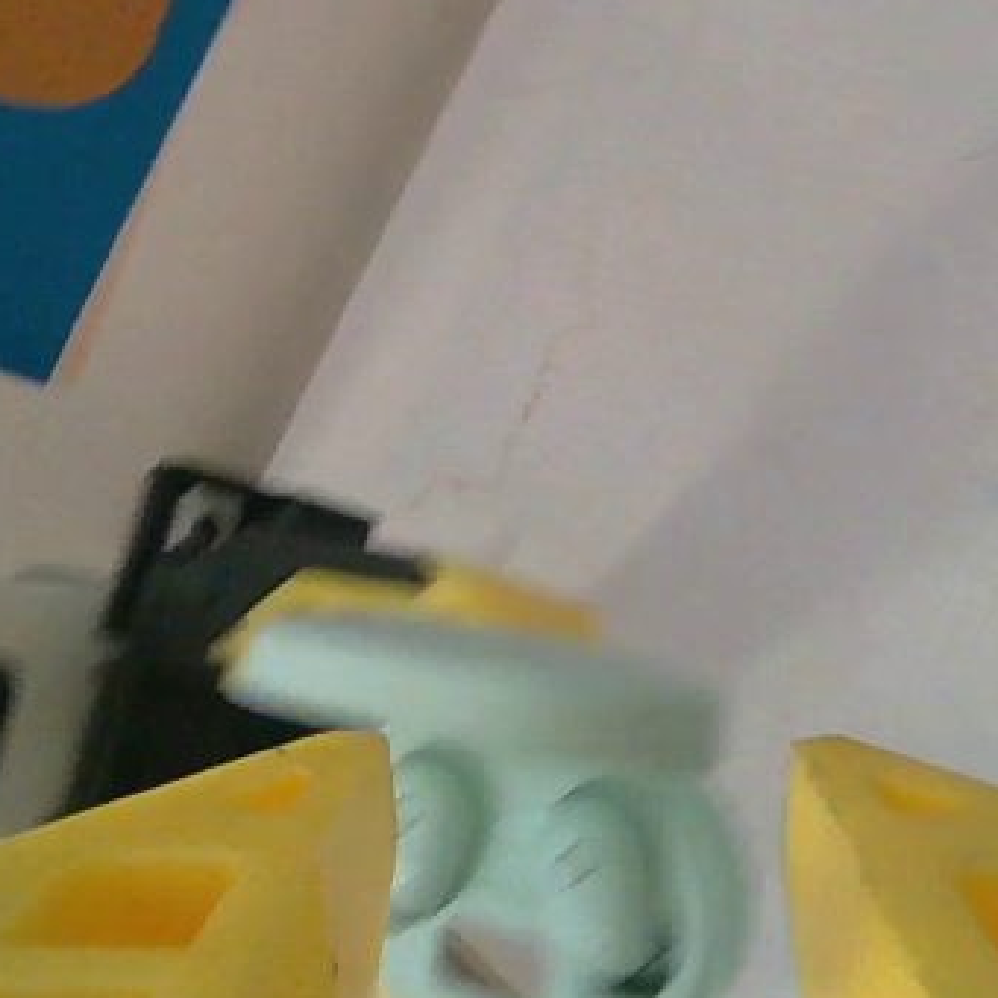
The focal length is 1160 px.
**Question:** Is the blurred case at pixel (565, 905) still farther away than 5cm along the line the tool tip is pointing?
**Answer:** no

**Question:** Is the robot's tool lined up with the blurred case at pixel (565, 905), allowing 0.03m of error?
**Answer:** no

